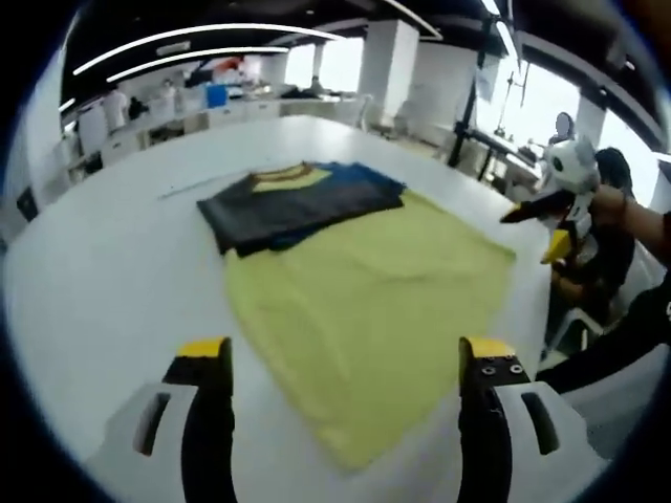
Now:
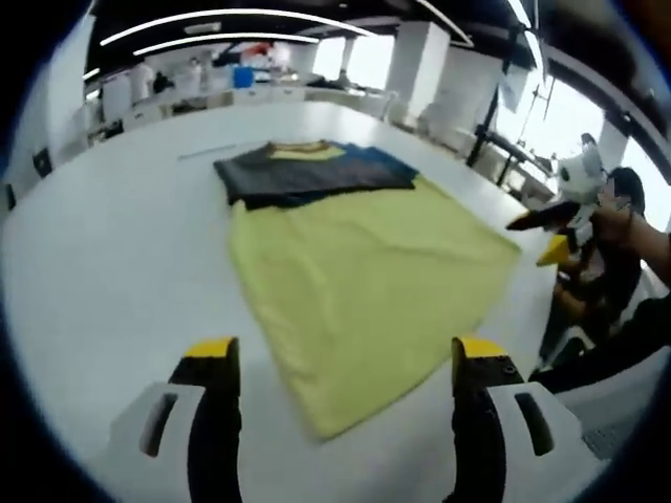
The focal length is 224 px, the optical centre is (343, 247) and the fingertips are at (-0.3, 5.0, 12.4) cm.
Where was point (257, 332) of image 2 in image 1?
[269, 383]
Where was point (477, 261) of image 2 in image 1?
[475, 274]
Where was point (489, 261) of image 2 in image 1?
[486, 272]
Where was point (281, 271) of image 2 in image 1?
[283, 321]
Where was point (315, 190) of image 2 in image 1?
[304, 225]
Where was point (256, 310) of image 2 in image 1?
[267, 366]
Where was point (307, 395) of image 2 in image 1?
[328, 434]
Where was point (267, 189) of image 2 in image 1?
[256, 230]
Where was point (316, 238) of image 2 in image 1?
[313, 279]
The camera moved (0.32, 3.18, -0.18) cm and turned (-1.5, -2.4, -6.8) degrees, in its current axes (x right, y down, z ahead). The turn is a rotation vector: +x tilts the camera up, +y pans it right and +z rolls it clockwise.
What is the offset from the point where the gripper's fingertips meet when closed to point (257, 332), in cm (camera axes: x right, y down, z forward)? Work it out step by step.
In image 1: (269, 383)
Lens distortion: too large to triangulate
Depth ≈ 13.8 cm
Right of the camera ≈ -6.0 cm
Down from the camera ≈ 5.8 cm
Offset = (right, down, depth) - fingertips = (-6.0, 5.8, 13.8) - (-0.3, 5.0, 12.4) = (-5.7, 0.8, 1.4) cm
Between the fingers? no
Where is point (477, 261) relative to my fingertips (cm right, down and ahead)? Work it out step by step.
In image 1: (475, 274)
Lens distortion: too large to triangulate
Depth ≈ 24.0 cm
Right of the camera ≈ 16.5 cm
Down from the camera ≈ 1.7 cm
Offset = (right, down, depth) - fingertips = (16.5, 1.7, 24.0) - (-0.3, 5.0, 12.4) = (16.8, -3.3, 11.6) cm
Between the fingers? no
